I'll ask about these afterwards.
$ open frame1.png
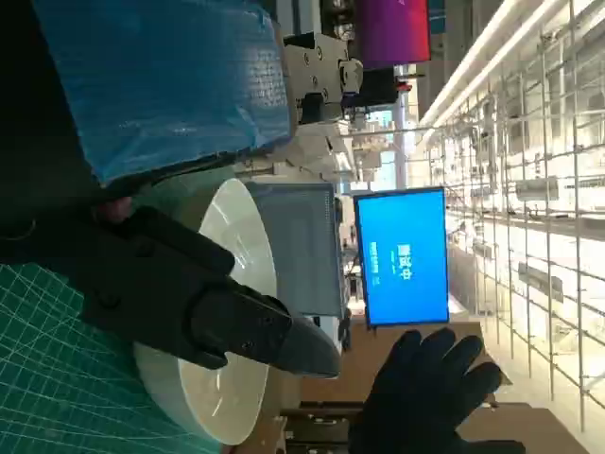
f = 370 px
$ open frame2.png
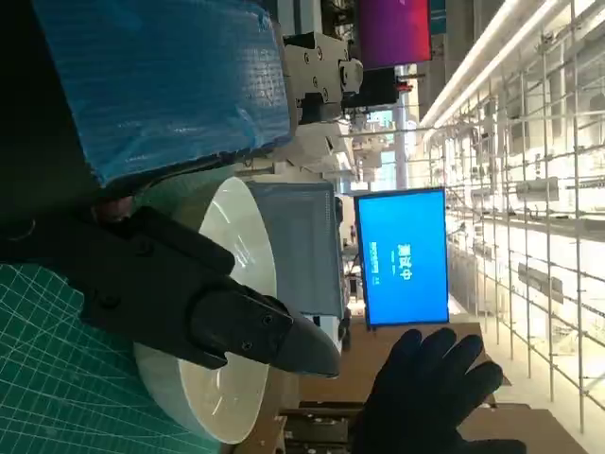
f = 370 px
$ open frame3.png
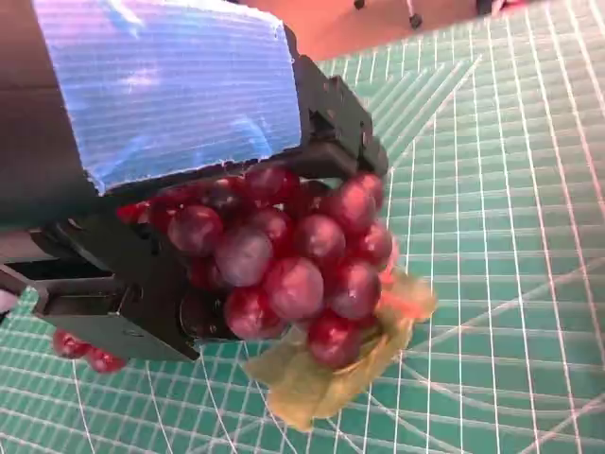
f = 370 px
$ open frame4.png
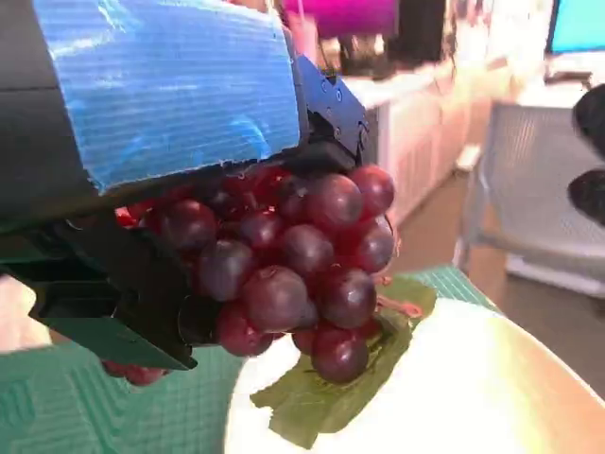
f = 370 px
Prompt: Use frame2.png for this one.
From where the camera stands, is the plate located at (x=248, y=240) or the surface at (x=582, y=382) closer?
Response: the plate located at (x=248, y=240)

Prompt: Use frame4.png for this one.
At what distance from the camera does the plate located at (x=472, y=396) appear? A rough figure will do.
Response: approximately 29 centimeters

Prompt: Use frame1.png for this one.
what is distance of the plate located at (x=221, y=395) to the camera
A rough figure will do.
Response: approximately 39 centimeters

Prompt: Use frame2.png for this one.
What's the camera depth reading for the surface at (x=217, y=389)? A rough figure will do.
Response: approximately 39 centimeters

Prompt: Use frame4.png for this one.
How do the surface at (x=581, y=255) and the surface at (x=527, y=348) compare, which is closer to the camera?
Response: the surface at (x=527, y=348)

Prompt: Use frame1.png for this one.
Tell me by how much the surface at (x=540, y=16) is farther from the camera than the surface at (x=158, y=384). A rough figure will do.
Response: approximately 299 centimeters

